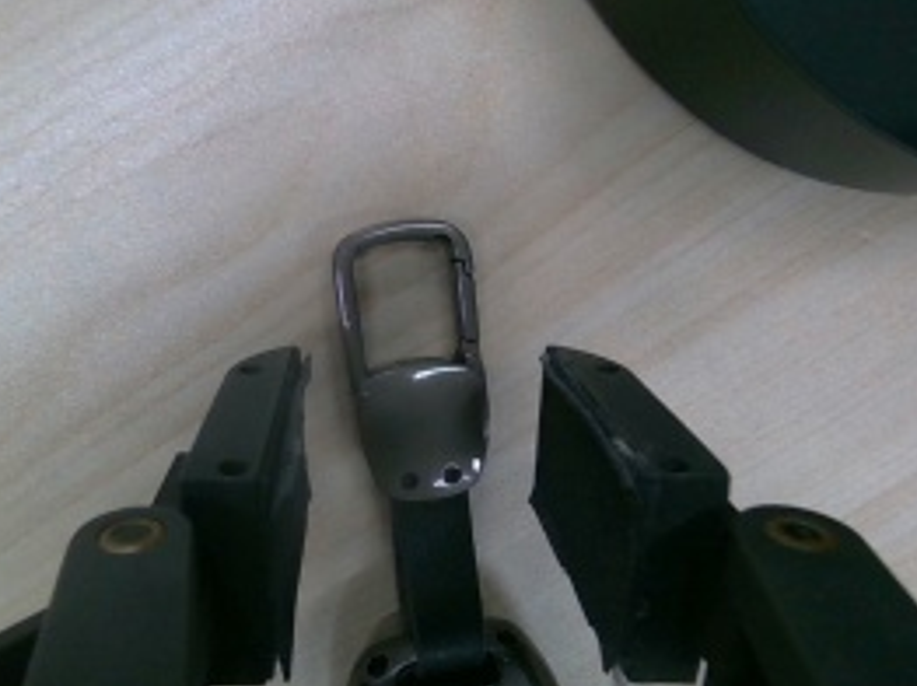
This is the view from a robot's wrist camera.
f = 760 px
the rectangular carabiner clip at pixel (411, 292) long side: 4.3 centimetres
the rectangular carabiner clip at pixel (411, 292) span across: 2.1 centimetres
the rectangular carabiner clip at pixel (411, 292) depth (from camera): 12.0 centimetres
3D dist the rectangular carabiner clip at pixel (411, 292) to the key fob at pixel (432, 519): 3.6 centimetres
